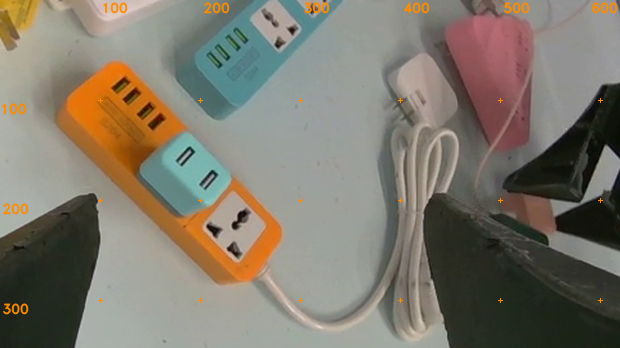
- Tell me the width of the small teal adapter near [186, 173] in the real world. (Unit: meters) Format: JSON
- {"value_m": 0.043}
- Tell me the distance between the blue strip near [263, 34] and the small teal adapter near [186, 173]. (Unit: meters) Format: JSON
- {"value_m": 0.152}
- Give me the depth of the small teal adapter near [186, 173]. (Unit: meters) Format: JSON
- {"value_m": 0.294}
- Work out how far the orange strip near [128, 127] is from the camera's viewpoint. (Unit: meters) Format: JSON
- {"value_m": 0.333}
